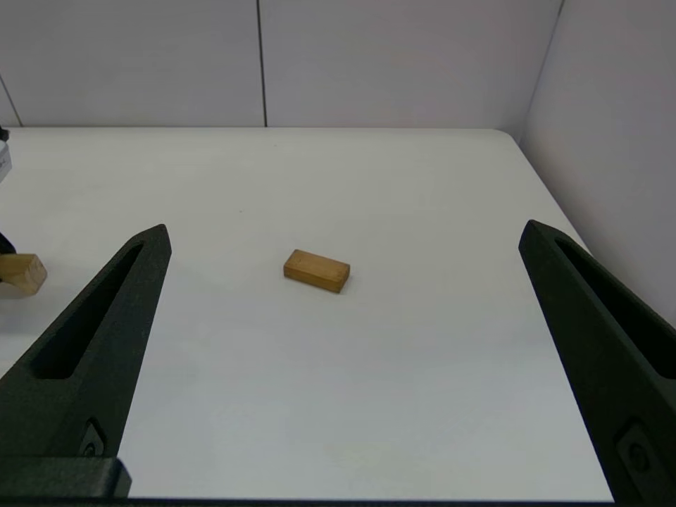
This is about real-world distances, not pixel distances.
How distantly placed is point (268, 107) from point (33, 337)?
1.471 ft

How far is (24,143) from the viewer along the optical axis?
2.145 ft

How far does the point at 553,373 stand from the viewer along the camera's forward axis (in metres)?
0.372

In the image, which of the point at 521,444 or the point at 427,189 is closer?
the point at 521,444

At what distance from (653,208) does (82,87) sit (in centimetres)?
72.9

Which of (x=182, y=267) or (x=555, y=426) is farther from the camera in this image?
(x=182, y=267)

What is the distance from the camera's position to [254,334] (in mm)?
390

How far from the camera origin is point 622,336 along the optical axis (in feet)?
0.288

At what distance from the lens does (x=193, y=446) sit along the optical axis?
1.013 feet

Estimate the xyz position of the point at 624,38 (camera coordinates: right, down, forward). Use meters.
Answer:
(0.299, -0.226, 0.500)

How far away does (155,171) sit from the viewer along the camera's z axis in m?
0.602

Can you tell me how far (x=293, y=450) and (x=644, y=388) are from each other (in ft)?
0.889

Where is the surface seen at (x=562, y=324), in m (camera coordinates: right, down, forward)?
(0.051, 0.016, 0.107)

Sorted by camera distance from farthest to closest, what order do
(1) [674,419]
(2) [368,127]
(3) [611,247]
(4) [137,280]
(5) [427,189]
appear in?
(2) [368,127] → (5) [427,189] → (3) [611,247] → (4) [137,280] → (1) [674,419]

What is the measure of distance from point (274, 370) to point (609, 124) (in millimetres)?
450

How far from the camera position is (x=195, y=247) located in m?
0.478

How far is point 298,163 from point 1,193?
0.389 metres

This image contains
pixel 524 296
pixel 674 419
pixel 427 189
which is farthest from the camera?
pixel 427 189

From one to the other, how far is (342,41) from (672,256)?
45.3 cm

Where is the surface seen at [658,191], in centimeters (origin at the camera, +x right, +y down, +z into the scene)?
(30.3, -5.9, 45.4)

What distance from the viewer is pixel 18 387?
68 millimetres

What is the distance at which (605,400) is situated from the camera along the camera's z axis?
90mm

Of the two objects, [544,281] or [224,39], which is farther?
[224,39]
